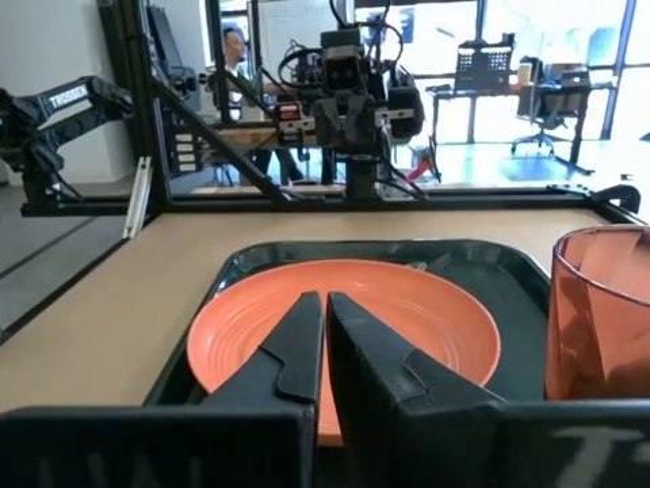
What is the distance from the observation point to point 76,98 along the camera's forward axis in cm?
78.3

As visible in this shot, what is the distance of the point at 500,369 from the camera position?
0.366 m

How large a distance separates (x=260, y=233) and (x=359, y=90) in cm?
26.6

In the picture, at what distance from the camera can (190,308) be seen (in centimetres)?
48.1

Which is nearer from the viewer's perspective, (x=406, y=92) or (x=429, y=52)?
(x=406, y=92)

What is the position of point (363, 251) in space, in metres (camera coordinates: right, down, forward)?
(0.048, 0.009, 0.578)

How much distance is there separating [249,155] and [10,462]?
1.719 metres

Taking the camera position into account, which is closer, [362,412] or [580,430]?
[580,430]

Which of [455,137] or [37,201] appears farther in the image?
[455,137]

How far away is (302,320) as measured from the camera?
0.087 metres

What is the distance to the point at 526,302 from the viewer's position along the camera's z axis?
465 mm

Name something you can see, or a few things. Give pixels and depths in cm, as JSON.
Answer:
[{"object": "plate", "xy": [401, 307], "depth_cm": 43.1}]

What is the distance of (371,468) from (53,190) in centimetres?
95.9

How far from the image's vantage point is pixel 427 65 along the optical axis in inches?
166.57

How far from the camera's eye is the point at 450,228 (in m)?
0.681

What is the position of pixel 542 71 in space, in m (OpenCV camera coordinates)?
(1.771, -1.415, 3.717)

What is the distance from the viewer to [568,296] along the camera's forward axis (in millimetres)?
203

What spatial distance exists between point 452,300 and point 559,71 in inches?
159.30
